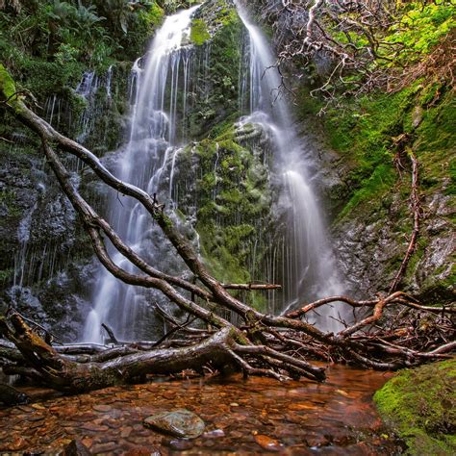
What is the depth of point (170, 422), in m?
2.024
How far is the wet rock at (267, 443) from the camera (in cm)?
190.0
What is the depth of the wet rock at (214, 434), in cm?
197.8
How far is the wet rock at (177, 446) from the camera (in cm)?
184.3
